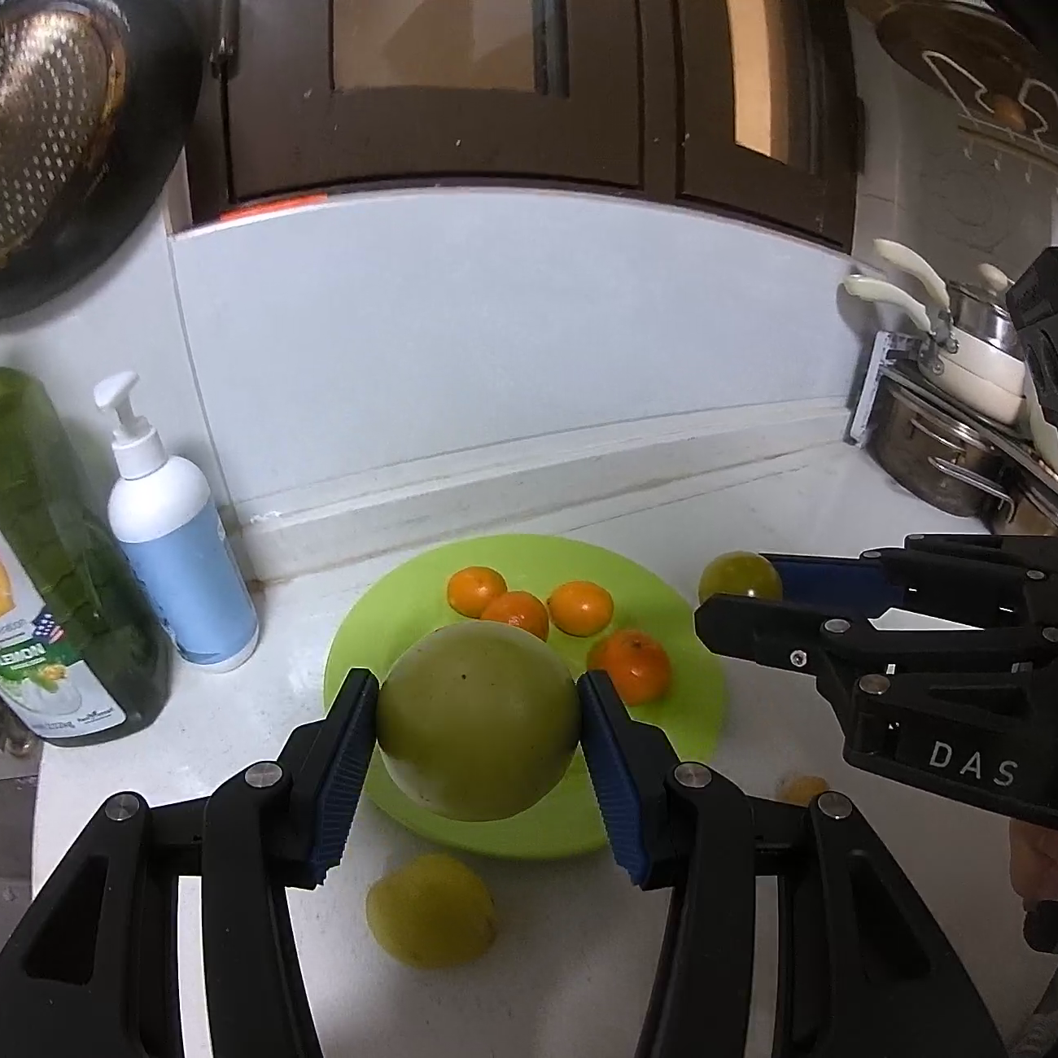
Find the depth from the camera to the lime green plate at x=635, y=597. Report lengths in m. 0.306m
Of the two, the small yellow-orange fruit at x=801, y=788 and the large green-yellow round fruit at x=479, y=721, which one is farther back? the small yellow-orange fruit
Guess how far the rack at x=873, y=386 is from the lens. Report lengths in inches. 18.2in
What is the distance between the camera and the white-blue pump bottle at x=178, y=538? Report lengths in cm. 21.8cm
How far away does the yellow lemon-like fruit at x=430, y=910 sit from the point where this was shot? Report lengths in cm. 14.4cm
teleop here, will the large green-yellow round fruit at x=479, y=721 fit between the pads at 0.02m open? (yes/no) no
